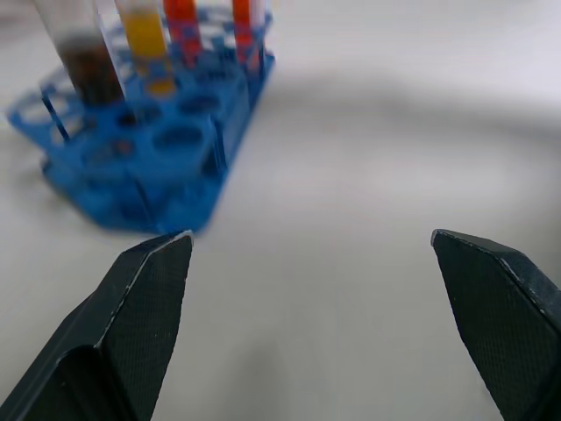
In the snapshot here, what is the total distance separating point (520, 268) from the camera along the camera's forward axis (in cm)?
7.0

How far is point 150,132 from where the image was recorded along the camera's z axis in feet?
0.65

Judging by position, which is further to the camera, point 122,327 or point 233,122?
point 233,122

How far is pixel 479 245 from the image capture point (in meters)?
0.08

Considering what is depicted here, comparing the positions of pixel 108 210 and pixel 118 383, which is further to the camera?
pixel 108 210

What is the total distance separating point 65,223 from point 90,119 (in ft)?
0.23

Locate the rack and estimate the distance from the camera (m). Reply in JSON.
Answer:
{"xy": [159, 149], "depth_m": 0.195}

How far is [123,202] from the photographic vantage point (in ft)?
0.69

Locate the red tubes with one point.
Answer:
(181,19)

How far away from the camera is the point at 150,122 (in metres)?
0.21

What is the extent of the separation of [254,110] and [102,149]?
0.484 ft

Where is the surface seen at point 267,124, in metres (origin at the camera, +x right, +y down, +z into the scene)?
(-0.010, -0.073, 0.291)

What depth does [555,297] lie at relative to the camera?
0.06 m

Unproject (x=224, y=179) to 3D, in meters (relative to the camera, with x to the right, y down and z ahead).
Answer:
(-0.039, -0.022, 0.242)

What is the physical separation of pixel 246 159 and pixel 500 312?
212 mm

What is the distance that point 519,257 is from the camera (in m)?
0.07

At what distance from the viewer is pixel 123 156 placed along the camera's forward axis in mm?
192

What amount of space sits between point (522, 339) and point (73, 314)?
3.28 inches
